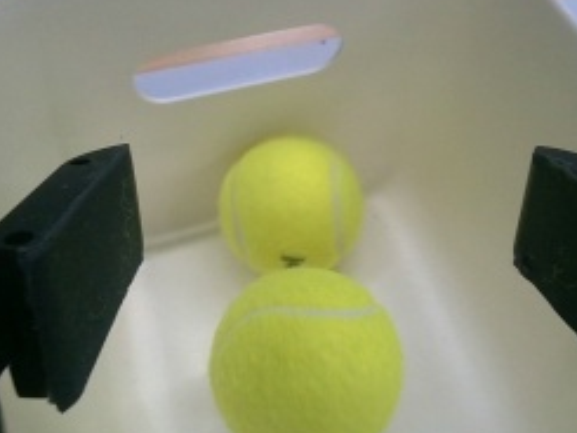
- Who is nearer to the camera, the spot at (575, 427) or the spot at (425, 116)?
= spot at (575, 427)
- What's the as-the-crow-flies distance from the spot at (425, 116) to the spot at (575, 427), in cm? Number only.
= 14.7
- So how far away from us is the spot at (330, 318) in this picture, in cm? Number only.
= 16.4
